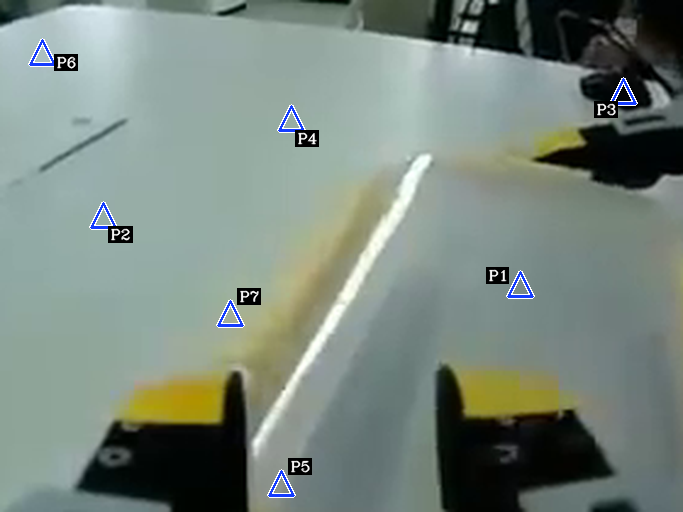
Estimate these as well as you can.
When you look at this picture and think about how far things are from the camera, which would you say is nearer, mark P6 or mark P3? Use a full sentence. Between mark P3 and mark P6, the nearer to the camera turns out to be mark P3.
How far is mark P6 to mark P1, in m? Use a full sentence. Measured point to point, mark P6 and mark P1 are 0.727 m apart.
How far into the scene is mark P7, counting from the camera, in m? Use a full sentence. The estimated depth of mark P7 from the camera is 0.263 m.
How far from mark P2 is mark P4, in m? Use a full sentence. Taking depth into account, mark P4 and mark P2 are 0.210 m apart.
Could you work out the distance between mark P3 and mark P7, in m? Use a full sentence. Mark P7 lies at a distance from mark P3 of about 0.536 m.
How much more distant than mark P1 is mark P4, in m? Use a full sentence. The additional distance from the camera to mark P4, beyond mark P1, is 0.178 m.
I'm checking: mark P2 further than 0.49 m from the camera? no
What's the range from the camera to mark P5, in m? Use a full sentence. The camera is separated from mark P5 by 0.188 m.
